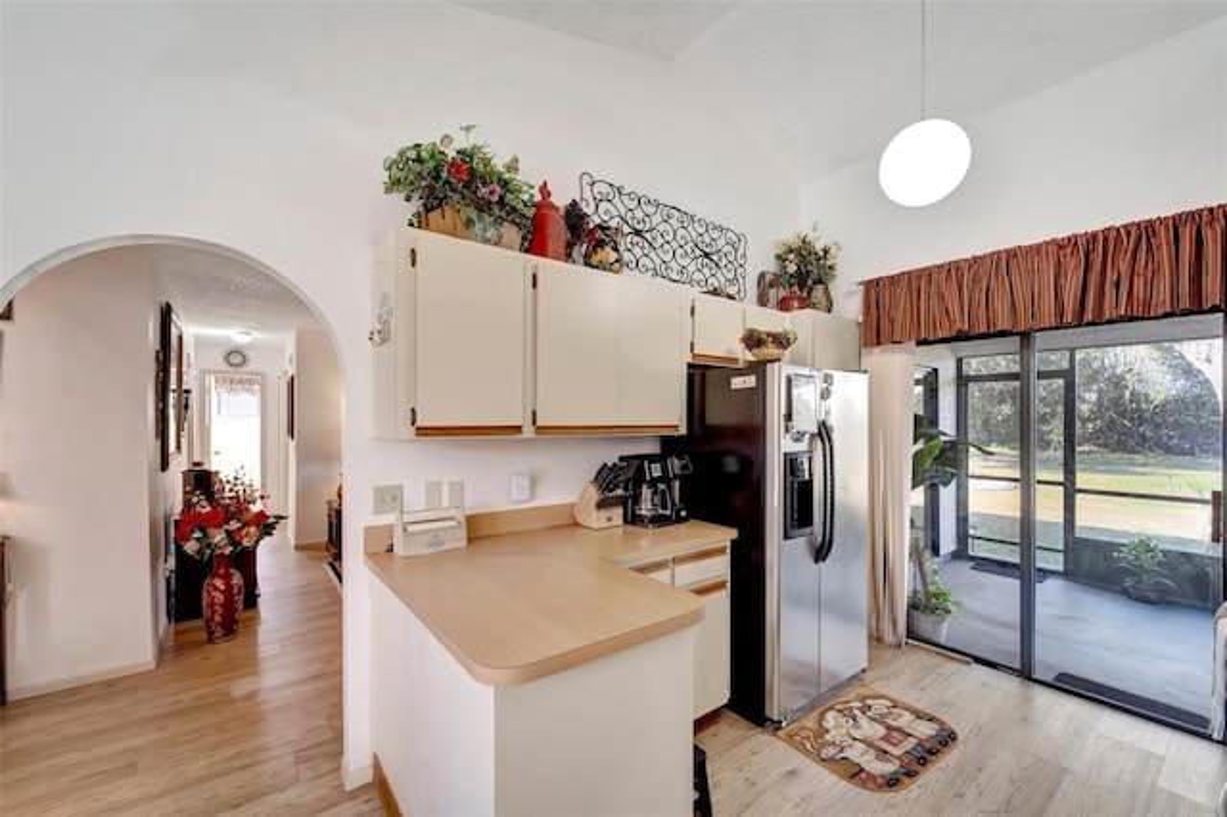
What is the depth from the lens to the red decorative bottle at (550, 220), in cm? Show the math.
Edges: (546, 181), (537, 256)
Actual size across the line of sight ~ 33.8 cm
Size in the image = sqrt((546 - 537)**2 + (256 - 181)**2) = 76 px
Focal length ~ 520 px
Distance = focal length * actual size / size in the image = 520 * 33.8 / 76 = 231.3 cm
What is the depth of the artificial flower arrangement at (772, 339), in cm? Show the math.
Edges: (740, 338), (796, 341)
Actual size across the line of sight ~ 28.5 cm
Size in the image = sqrt((796 - 740)**2 + (341 - 338)**2) = 56 px
Distance = focal length * actual size / size in the image = 520 * 28.5 / 56 = 264.6 cm
